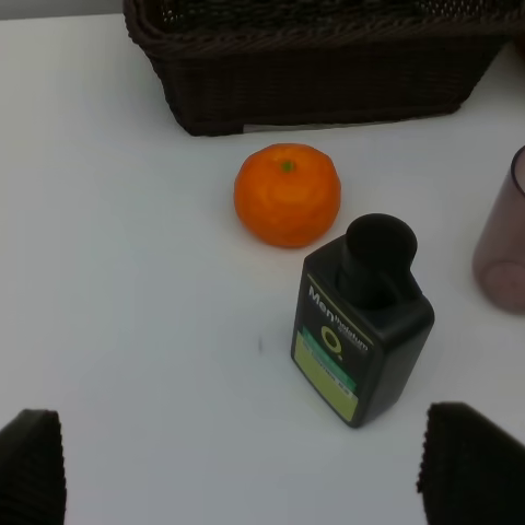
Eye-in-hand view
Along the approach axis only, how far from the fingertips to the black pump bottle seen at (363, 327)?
0.177 m.
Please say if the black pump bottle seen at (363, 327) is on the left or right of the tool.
The answer is right.
